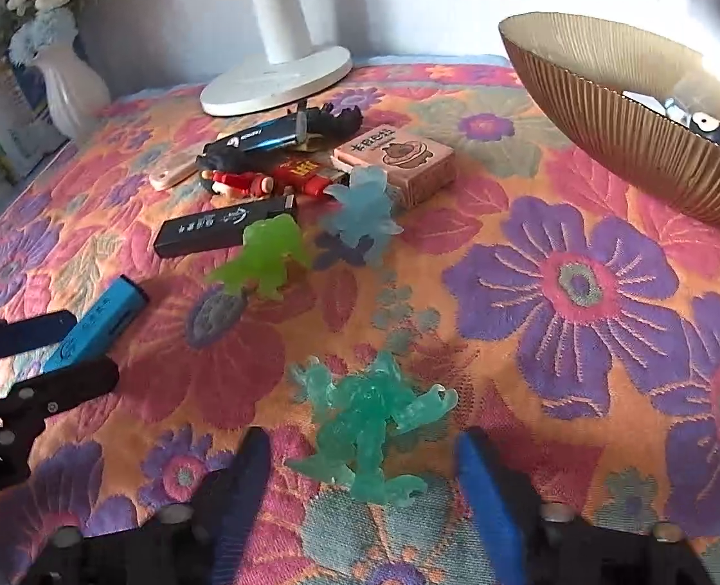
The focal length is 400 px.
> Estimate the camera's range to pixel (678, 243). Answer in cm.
16.0 centimetres
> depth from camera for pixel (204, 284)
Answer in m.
0.187 metres
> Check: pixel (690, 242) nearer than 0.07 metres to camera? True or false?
false
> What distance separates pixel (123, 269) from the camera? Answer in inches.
8.2 inches
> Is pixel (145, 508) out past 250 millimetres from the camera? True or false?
false
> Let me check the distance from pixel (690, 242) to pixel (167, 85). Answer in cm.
66.2 centimetres
